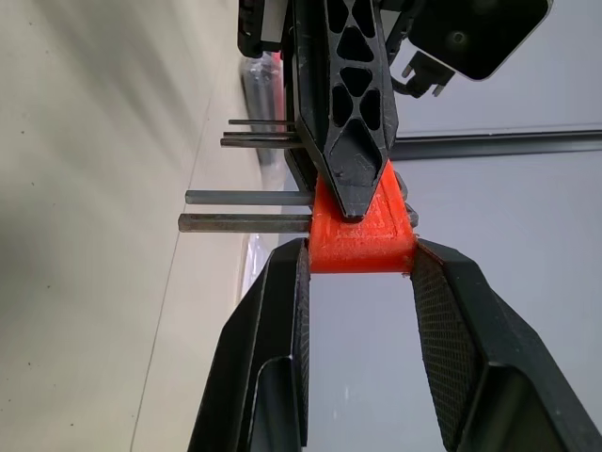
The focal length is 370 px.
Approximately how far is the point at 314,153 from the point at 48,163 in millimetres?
139

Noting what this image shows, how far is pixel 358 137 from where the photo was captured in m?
0.103

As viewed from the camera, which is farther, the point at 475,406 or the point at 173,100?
the point at 173,100

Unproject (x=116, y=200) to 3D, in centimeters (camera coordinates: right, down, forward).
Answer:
(-10.7, -1.4, 22.4)

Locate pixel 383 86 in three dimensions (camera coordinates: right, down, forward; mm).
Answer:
(25, -39, 104)

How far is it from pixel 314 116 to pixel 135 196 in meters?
0.183

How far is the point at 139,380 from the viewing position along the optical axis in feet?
0.828

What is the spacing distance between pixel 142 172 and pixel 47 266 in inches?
4.05

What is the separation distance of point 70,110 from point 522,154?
0.896 metres

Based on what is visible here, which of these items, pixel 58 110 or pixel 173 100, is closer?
pixel 58 110

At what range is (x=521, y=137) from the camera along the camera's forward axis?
836 millimetres

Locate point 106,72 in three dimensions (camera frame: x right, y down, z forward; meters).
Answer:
(-0.108, -0.087, 0.214)

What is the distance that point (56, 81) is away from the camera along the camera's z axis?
0.177 metres

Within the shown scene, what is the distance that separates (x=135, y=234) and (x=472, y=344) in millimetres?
229

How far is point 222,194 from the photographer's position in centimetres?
11.6

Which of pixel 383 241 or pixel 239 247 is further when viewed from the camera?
pixel 239 247

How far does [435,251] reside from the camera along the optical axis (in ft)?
0.279

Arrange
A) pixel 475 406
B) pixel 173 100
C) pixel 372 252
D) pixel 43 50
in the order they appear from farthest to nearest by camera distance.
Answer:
pixel 173 100, pixel 43 50, pixel 372 252, pixel 475 406

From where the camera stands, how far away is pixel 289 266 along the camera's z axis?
80mm

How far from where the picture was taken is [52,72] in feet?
0.569

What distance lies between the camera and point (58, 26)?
17.7 centimetres

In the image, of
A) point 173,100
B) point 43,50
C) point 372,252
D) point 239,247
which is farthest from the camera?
point 239,247

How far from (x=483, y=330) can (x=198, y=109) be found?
0.352 m
